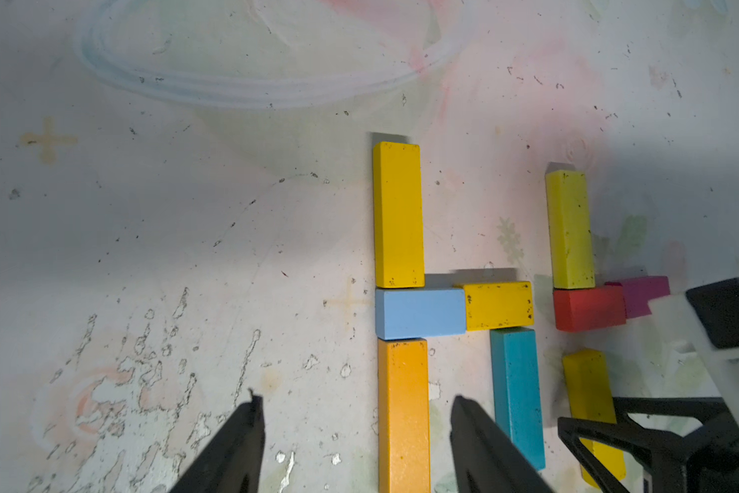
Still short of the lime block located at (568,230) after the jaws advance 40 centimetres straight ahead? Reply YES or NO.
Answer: NO.
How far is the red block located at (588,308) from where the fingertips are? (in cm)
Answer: 24.4
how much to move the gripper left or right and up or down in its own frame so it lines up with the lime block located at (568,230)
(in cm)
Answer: right 16.5 and down 4.3
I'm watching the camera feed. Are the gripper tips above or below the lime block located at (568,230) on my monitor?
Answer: Below.
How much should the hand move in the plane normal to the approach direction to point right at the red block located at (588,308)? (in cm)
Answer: right 17.9 and down 9.2
